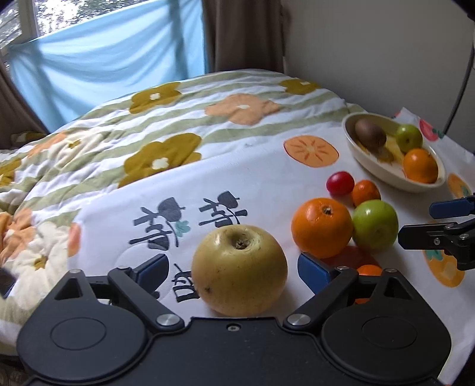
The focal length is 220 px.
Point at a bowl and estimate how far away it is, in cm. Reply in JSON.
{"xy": [391, 173], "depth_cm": 22.6}
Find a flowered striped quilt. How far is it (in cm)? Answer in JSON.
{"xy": [159, 129], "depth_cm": 73.7}
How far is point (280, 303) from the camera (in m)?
0.175
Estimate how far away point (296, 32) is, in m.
1.036
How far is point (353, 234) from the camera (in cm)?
18.9
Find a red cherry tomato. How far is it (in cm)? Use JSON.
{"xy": [340, 184], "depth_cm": 24.0}
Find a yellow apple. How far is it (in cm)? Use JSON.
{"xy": [240, 264], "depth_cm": 13.9}
